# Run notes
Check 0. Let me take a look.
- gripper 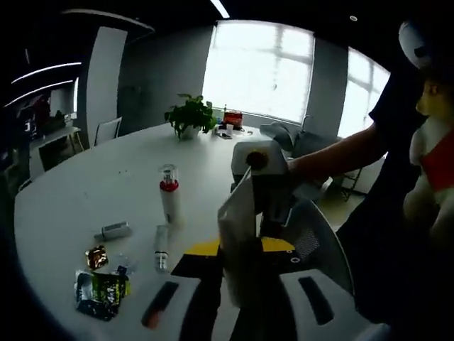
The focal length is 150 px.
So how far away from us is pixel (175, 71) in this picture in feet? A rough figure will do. 7 feet
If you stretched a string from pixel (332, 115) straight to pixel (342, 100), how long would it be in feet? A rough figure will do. 1 foot
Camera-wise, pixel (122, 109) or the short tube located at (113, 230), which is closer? the short tube located at (113, 230)
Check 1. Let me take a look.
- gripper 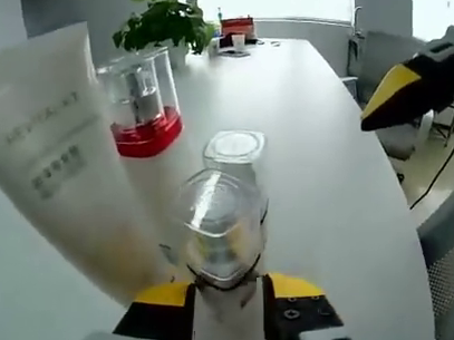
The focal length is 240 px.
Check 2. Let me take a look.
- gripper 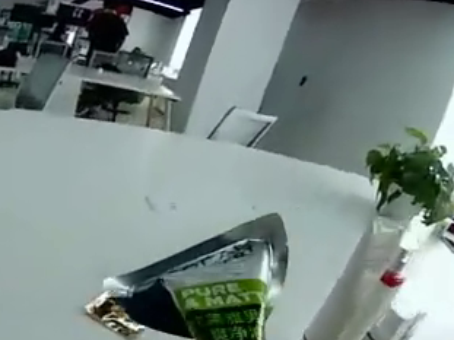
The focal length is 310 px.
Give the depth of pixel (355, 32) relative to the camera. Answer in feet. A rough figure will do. 10 feet
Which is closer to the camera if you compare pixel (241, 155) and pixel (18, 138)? pixel (18, 138)
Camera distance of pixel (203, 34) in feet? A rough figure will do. 10 feet
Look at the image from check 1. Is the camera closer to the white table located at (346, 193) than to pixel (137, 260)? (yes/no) no
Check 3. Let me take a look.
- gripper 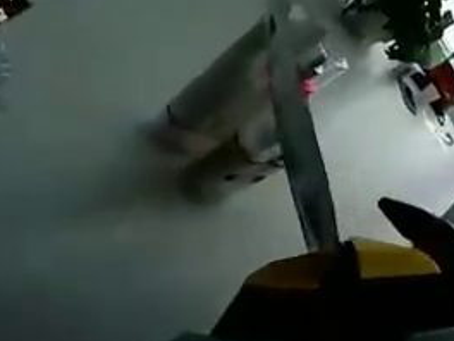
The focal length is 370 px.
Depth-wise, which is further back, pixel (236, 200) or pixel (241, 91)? pixel (236, 200)
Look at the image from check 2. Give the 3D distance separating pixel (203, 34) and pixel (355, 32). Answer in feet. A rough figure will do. 5 feet
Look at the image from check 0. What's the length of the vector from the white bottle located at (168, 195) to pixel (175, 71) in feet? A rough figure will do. 9 feet
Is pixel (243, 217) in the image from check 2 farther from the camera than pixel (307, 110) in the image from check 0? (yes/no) no
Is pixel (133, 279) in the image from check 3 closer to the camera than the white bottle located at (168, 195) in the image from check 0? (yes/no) yes
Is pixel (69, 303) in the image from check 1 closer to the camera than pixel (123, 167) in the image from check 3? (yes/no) yes
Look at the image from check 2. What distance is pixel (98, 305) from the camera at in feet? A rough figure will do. 1 foot
